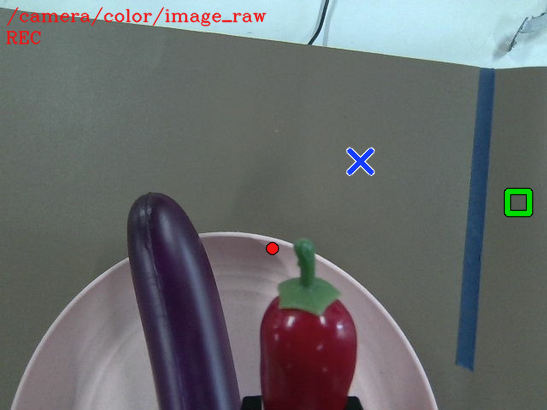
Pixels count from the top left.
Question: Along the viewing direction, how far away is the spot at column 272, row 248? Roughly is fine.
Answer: It's roughly 9 inches from the lens.

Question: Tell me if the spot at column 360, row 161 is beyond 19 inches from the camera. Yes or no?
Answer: no

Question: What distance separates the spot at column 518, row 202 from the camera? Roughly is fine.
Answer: The spot at column 518, row 202 sits about 10 inches away.

